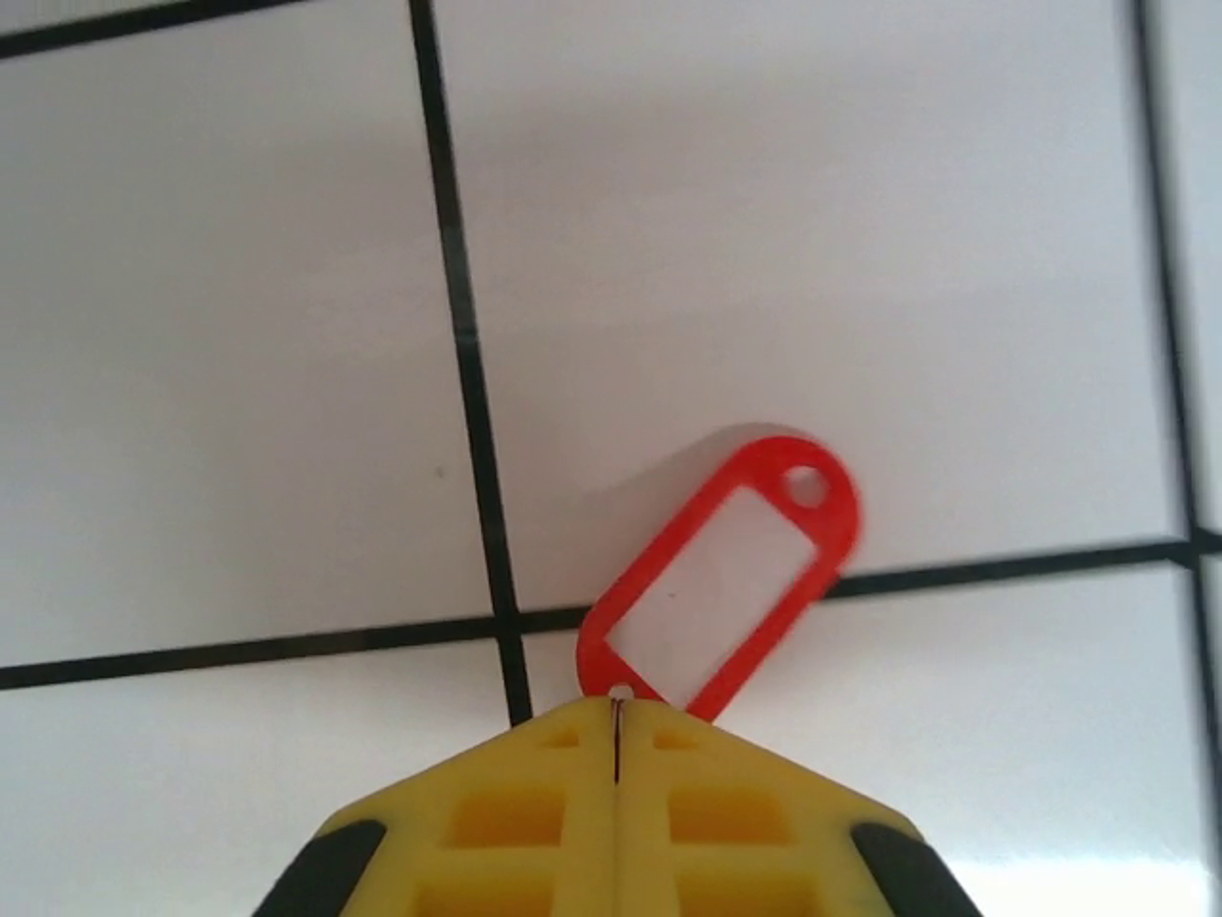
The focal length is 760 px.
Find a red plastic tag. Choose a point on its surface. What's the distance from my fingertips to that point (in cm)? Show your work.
Where the fingertips would meet: at (618, 737), depth: about 9.4 cm
Red plastic tag: at (787, 486), depth: about 11.0 cm
Forward = object depth - fingertip depth = 11.0 - 9.4 = 1.6 cm
Right of the fingertips: about 2.5 cm
Down from the fingertips: about -3.1 cm
Straight-line distance = sqrt(forward^2 + right^2 + down^2) = sqrt(1.6^2 + 2.5^2 + (-3.1)^2) = 4.3 cm
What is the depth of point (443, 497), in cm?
11.6
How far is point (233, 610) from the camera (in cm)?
12.1
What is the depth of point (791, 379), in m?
0.110
